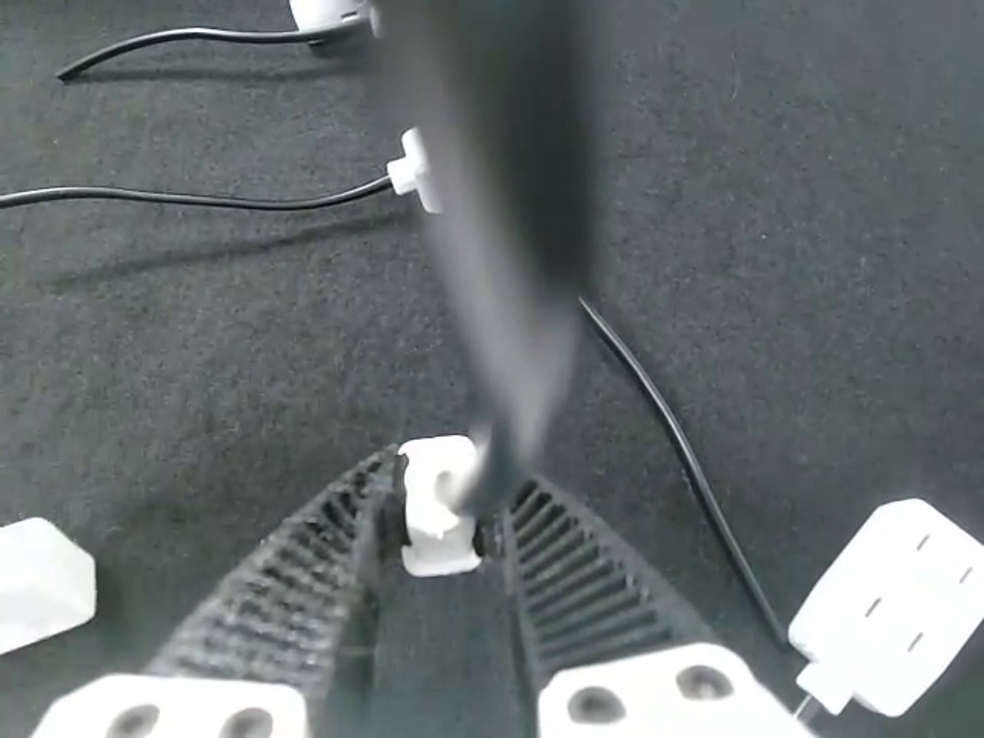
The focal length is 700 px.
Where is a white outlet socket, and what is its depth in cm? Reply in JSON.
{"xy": [901, 600], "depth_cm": 17.1}
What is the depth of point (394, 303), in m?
0.23
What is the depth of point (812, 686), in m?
0.17
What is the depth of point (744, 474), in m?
0.21
